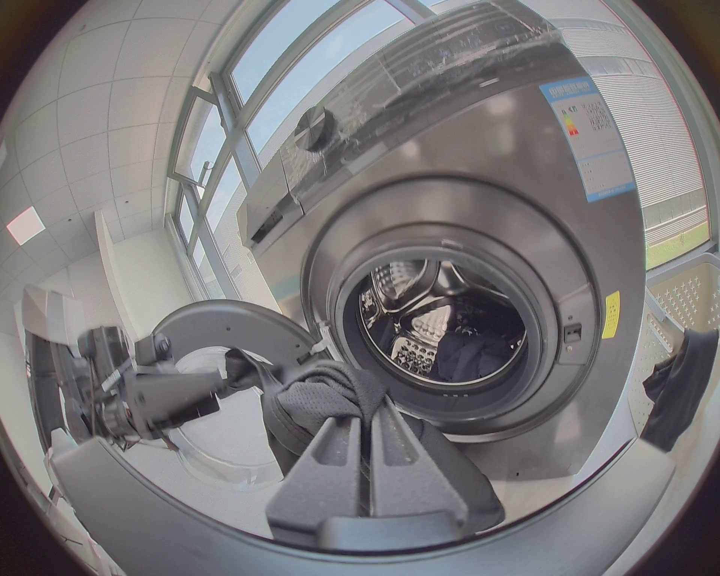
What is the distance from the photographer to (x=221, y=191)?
167.4 centimetres

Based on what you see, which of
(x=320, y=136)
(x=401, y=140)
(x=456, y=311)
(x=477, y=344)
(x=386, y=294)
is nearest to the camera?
(x=401, y=140)

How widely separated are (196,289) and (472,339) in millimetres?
3954

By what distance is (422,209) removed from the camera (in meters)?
0.194

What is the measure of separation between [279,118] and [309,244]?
145.6 cm

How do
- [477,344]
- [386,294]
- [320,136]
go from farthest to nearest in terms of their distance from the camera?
[386,294], [477,344], [320,136]

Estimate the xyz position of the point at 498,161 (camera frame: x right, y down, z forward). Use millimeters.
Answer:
(121, -111, 130)

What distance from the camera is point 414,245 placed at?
21.0 cm

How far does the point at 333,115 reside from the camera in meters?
0.180

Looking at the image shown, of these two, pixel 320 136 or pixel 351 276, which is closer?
pixel 320 136

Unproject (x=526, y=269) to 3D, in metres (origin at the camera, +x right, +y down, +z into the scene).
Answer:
(0.168, -0.018, 0.160)

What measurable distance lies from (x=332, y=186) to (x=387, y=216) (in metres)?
0.079

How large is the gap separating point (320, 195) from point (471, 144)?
184 millimetres

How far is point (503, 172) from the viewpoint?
0.433 ft

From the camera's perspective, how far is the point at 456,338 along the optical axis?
0.430 meters

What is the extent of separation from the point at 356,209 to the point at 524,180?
183 mm

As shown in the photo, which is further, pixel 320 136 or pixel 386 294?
pixel 386 294

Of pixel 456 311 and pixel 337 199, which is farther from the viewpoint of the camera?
pixel 456 311

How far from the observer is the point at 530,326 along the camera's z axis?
0.171m

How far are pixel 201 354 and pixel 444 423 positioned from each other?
1.554ft

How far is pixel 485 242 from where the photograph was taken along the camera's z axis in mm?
173

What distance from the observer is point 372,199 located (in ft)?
0.706

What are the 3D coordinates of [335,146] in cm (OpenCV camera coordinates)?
(-2.9, -16.1, 19.2)
